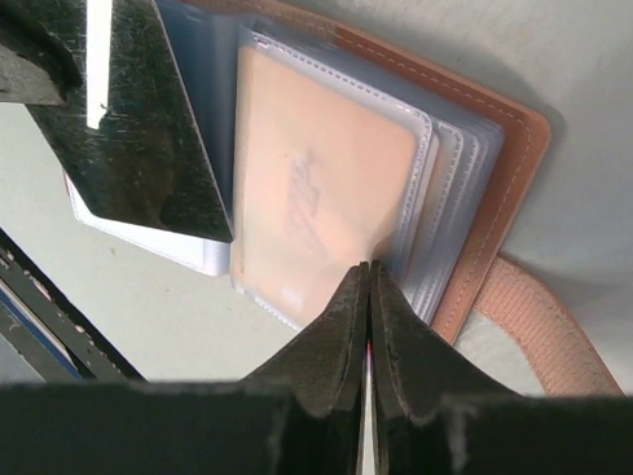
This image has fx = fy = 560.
Question: Distance from camera: which is greater, the spot at (250, 356) or the spot at (567, 53)?
Answer: the spot at (250, 356)

Question: Distance of the spot at (250, 356) relative to the spot at (593, 291) (millimetres)?
Answer: 160 mm

Question: How far from the spot at (92, 40) is the spot at (567, 53) (millimetres)?
Answer: 113 mm

Question: Please tell me the depth of the spot at (510, 370) as seen from the camera. (Unit: millimetres)
Answer: 162 mm

